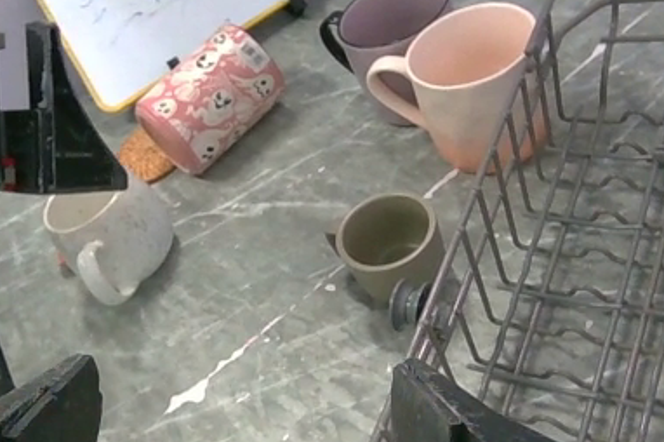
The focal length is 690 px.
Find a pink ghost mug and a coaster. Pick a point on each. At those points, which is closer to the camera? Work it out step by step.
Pink ghost mug: at (202, 107), depth ≈ 59.6 cm
Coaster: at (138, 155), depth ≈ 71.2 cm
Depths: 59.6 < 71.2
Closer to the camera: pink ghost mug
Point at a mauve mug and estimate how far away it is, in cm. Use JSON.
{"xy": [385, 20], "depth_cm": 56.9}
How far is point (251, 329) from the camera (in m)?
0.514
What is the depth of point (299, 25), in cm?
73.6
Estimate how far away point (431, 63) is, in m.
0.491
